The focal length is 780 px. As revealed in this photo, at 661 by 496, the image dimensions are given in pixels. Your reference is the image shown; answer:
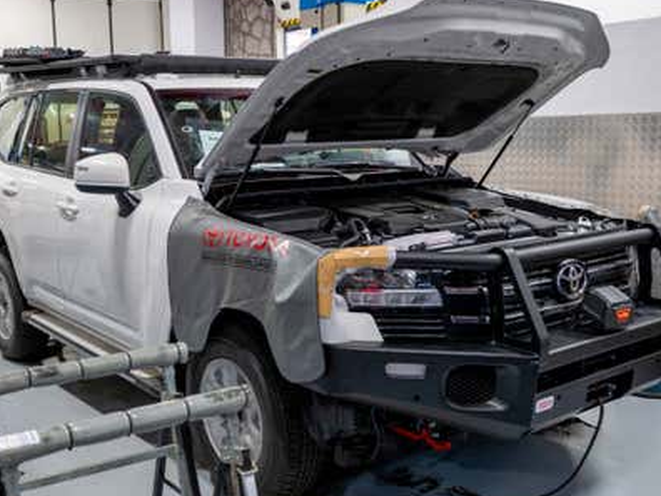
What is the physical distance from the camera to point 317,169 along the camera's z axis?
11.6ft

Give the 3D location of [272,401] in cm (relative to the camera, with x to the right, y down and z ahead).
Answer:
(-20, 54, 270)

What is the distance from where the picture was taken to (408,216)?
314 cm

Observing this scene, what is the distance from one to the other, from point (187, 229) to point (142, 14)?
965cm

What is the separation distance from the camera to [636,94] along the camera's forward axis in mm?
5062

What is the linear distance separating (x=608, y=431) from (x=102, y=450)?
2377 mm

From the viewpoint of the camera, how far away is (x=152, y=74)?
3664mm

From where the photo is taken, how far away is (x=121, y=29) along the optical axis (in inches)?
452

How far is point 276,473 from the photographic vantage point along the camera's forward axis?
2.78 metres

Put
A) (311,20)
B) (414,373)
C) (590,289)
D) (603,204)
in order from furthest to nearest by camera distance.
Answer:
(311,20), (603,204), (590,289), (414,373)

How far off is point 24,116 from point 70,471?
9.73 ft

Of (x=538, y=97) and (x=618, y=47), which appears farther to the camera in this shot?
(x=618, y=47)

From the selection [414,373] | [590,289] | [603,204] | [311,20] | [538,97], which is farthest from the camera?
[311,20]

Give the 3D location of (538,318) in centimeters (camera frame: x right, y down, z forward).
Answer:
(65, 22, 249)

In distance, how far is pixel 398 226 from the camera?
2980mm

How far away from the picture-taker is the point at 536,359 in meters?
2.45

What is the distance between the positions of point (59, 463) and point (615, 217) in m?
2.69

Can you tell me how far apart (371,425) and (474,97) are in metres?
1.57

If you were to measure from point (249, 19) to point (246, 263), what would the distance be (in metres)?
10.1

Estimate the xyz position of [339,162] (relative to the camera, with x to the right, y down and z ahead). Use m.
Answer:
(0.04, -0.41, 3.76)

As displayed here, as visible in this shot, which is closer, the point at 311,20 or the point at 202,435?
the point at 202,435

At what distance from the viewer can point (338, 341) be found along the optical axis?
2.43m

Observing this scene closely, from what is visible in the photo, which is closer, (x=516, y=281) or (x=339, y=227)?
(x=516, y=281)
